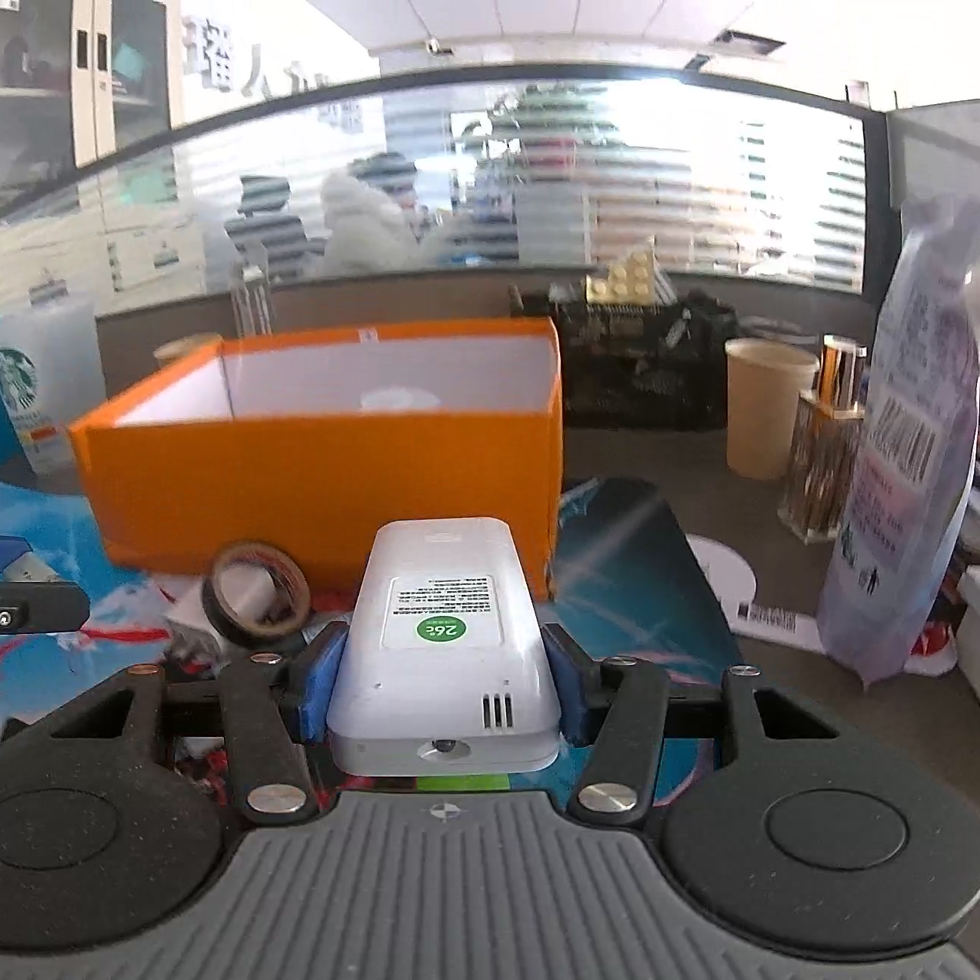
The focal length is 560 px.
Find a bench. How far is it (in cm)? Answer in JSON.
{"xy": [650, 460], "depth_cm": 42.4}
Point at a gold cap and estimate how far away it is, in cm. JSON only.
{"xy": [840, 373], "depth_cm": 26.5}
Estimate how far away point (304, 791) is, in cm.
5.9
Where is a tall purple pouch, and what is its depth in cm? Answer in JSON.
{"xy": [914, 453], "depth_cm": 16.4}
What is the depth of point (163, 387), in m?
0.39
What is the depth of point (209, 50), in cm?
171.4
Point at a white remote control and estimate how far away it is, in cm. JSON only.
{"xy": [443, 634], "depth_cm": 12.2}
